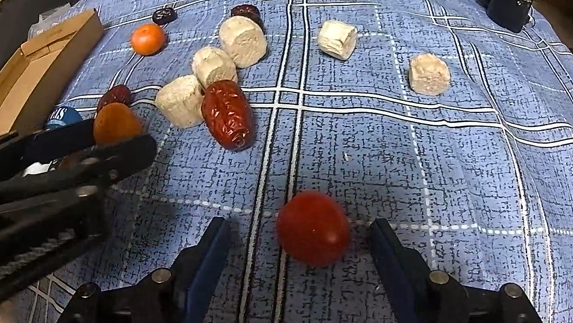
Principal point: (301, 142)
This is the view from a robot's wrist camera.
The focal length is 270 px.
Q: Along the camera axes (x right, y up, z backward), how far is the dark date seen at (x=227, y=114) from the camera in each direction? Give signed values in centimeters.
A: [-3.8, 2.0, -14.1]
